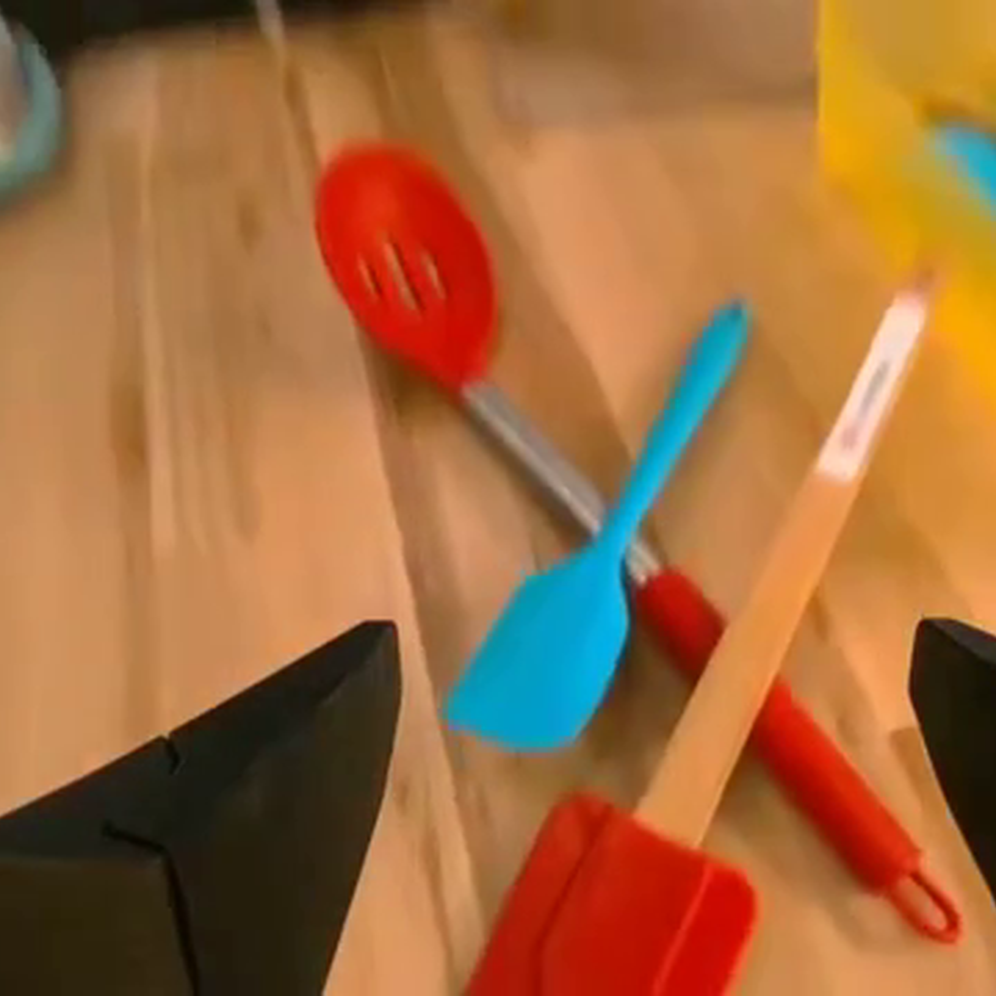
- What left/right and up/down correction puts the blue spatula at (529, 690) dead ahead of the jaws?
- 2.7 cm to the left; 8.3 cm down.
- From the tips of the fingers, how far forward along the approach axis is the blue spatula at (529, 690)?
- About 12.1 cm.
